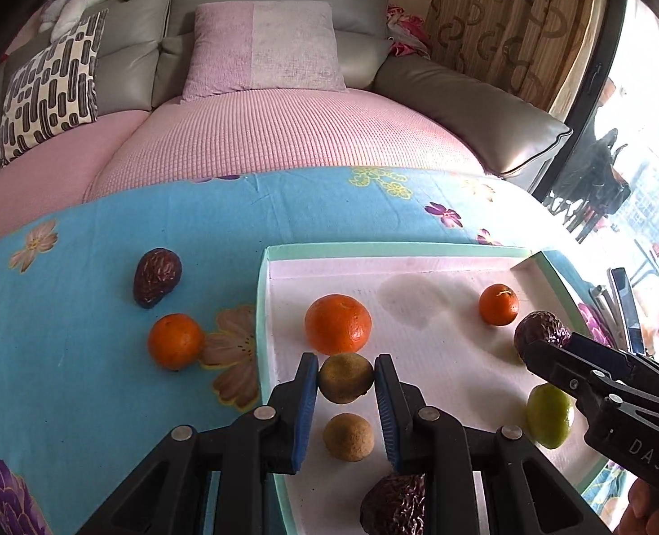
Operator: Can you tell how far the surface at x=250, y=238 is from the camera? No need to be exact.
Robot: Around 23 cm.
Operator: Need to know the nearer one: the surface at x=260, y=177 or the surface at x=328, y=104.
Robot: The surface at x=260, y=177.
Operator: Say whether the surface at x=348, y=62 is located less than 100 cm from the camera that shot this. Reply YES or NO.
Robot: YES.
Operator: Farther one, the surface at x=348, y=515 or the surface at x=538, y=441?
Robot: The surface at x=538, y=441.
